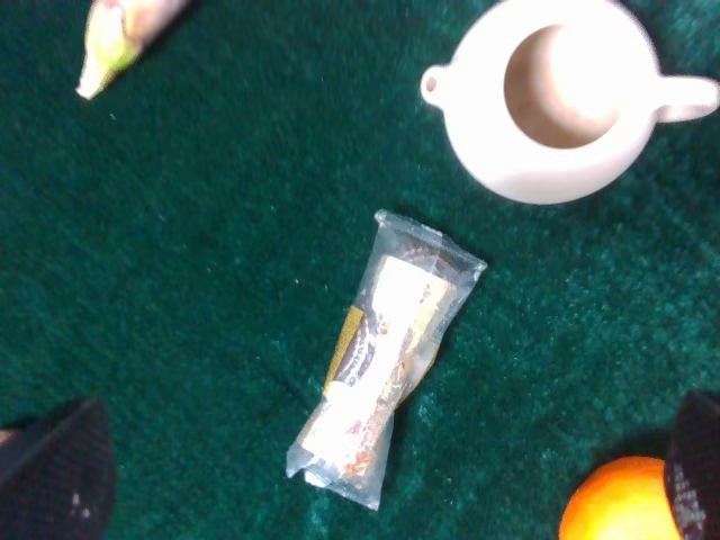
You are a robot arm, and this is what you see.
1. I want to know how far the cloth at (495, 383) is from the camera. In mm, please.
About 336 millimeters.
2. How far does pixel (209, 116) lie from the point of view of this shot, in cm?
33.2 centimeters or so.
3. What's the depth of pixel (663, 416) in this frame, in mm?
I'd say 333 millimeters.
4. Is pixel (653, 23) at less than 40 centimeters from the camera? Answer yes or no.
Yes
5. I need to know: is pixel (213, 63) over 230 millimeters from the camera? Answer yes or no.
Yes
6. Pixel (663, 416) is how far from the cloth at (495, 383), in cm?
About 8.1 centimeters apart.
